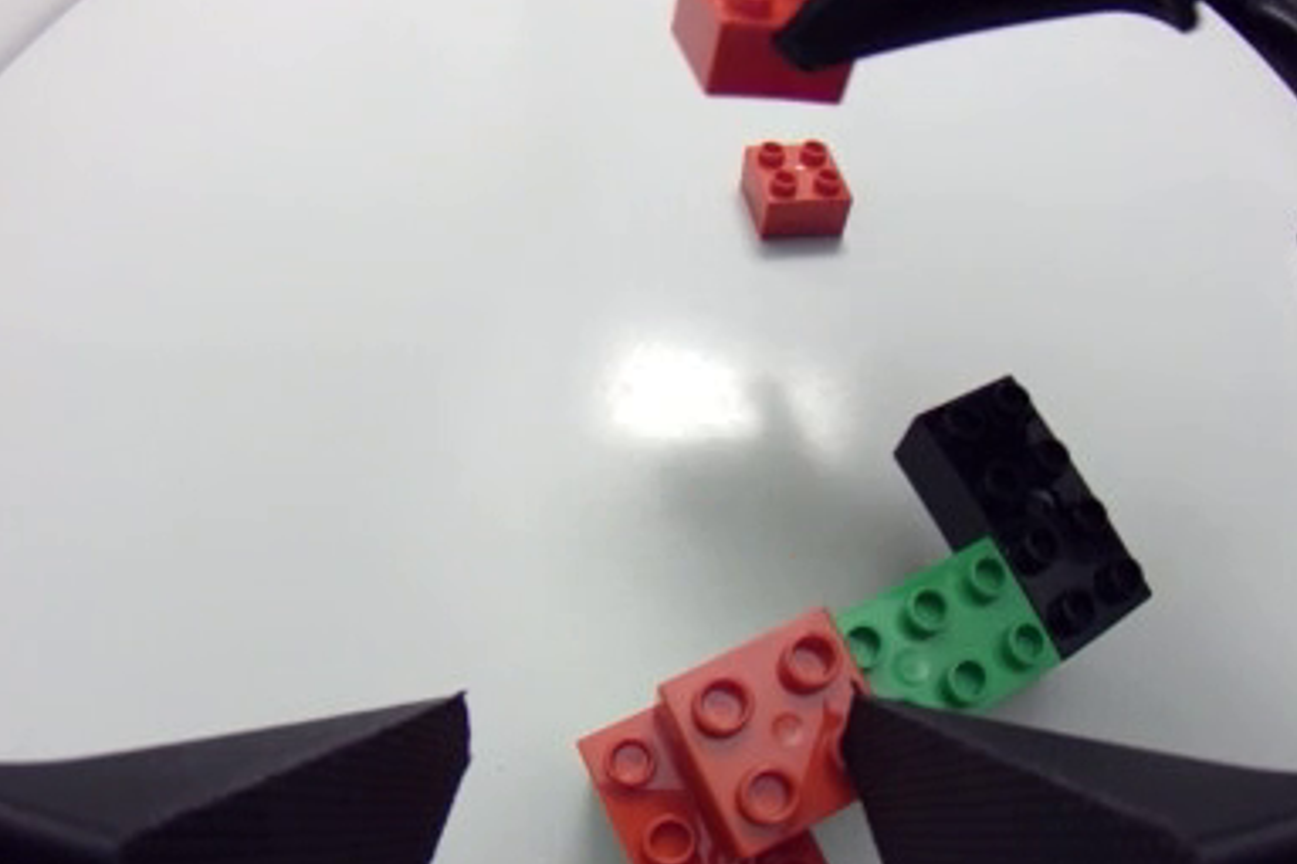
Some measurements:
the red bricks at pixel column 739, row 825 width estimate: 0.031m
